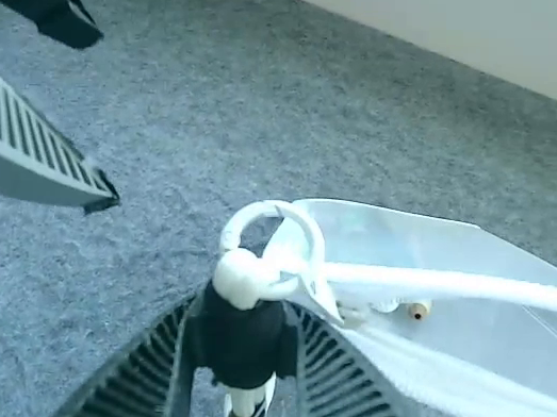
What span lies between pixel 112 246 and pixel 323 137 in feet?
0.590

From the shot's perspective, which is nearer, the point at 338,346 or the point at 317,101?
the point at 338,346

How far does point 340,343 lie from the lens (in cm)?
10.6

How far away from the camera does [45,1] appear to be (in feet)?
0.439

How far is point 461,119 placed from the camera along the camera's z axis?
414 mm

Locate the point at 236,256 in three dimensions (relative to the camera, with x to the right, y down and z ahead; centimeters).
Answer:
(-1.0, 1.1, 11.0)

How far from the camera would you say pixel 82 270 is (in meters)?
0.283

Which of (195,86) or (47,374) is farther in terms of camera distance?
(195,86)

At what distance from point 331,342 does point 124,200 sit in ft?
0.797

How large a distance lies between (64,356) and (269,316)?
184mm

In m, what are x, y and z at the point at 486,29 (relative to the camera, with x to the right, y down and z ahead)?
(0.190, -0.164, 0.447)

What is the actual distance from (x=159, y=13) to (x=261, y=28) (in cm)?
9.8

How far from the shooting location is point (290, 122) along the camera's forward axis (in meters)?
0.385

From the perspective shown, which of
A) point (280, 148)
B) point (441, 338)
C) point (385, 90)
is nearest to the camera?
point (441, 338)

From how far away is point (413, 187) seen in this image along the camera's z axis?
35.7cm

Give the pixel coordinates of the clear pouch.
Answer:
(451, 253)

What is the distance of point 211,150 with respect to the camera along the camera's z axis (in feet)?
1.167

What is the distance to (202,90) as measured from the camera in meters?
0.398
